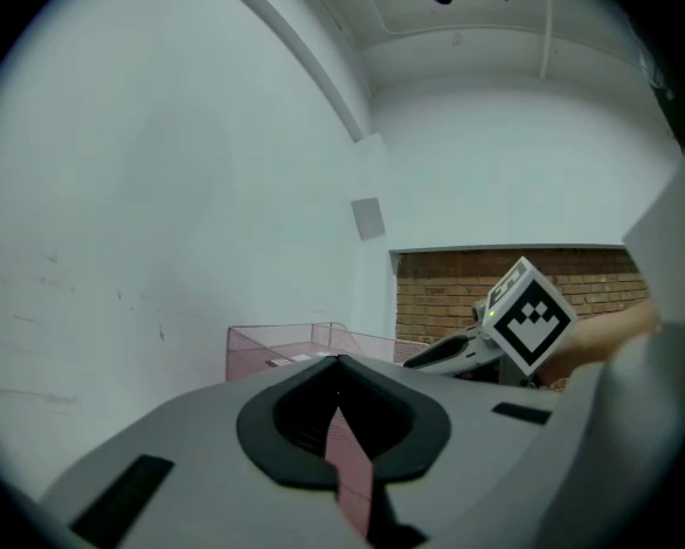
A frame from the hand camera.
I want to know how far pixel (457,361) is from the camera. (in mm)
~155 mm
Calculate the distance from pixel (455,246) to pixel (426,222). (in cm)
~19.0 cm
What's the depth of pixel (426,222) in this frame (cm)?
~85.1 cm
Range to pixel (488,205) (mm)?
~718 mm
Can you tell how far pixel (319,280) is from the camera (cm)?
~60.9 cm
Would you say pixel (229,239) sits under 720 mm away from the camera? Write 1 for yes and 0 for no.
1
